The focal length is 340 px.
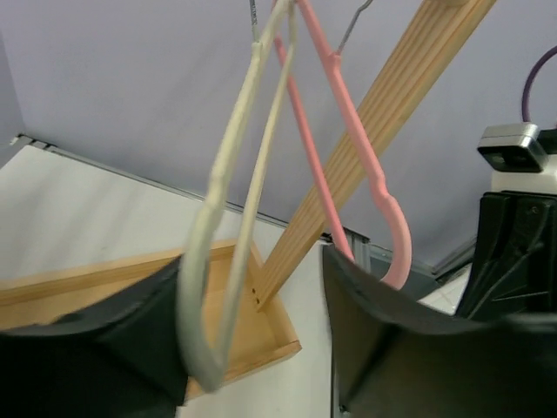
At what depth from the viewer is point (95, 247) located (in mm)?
615

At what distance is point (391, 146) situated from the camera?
26.07 inches

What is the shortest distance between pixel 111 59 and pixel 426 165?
626 mm

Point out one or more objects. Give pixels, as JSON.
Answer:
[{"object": "pink hanger", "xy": [348, 113]}, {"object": "cream hanger", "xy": [208, 218]}]

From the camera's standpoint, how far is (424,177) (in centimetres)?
70.6

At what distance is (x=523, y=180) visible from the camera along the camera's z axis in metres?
0.29

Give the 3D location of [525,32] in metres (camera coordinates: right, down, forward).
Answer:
(0.363, -0.263, 0.495)

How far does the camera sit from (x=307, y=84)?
1.975 feet

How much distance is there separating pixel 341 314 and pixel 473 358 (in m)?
0.06

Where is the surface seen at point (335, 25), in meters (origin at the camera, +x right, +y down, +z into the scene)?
(0.091, -0.290, 0.527)

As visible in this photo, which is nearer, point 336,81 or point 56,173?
point 336,81

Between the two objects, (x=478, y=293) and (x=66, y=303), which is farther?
(x=66, y=303)

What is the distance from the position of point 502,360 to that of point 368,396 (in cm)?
5.1

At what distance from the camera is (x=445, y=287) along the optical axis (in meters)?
0.57

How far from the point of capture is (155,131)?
0.70 meters

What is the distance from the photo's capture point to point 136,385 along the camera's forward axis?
0.243 feet

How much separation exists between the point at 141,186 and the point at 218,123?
0.724 ft

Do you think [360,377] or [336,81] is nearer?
[360,377]
